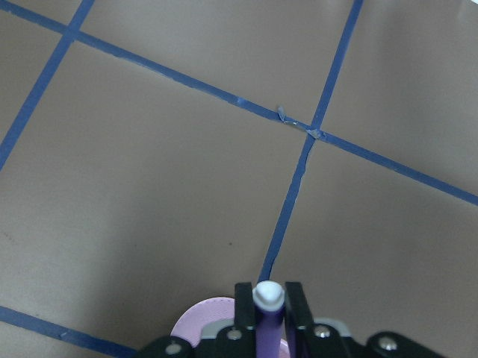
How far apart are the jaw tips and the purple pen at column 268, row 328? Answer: 12 millimetres
